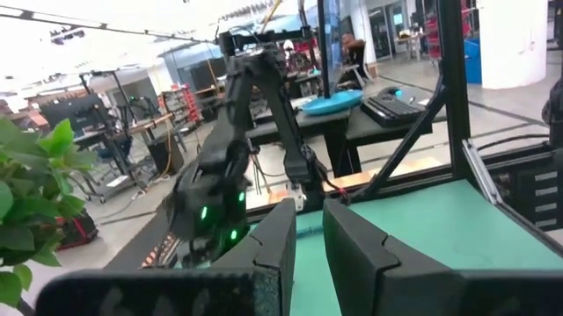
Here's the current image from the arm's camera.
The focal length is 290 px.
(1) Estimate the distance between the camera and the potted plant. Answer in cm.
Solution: Looks like 27.4 centimeters.
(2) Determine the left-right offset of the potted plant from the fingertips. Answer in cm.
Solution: 24.9 centimeters left.
